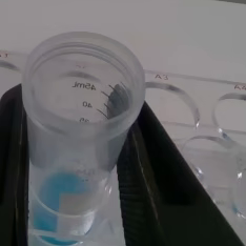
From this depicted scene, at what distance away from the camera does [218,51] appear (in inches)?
11.32

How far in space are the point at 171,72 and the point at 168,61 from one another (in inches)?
0.41

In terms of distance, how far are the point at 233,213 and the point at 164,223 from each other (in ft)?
0.454

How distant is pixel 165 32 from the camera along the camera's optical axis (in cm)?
28.8

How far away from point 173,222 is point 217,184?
5.64 inches

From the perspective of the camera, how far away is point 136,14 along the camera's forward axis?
294 millimetres

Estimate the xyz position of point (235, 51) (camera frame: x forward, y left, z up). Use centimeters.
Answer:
(29.2, -8.4, 5.6)

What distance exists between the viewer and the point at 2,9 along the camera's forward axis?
0.869ft

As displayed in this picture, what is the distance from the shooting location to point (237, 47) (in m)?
0.294

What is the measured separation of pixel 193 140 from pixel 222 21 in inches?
5.19

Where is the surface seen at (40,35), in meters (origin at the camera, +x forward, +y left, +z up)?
(0.257, 0.064, 0.069)

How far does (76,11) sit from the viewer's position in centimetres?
28.1

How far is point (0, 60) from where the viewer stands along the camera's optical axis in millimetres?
144

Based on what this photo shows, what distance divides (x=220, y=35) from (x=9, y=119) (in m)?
0.238

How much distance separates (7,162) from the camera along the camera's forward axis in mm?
88

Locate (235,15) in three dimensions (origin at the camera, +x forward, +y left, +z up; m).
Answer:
(0.319, -0.092, 0.093)

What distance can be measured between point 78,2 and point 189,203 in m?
0.241

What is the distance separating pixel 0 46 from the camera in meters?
0.242
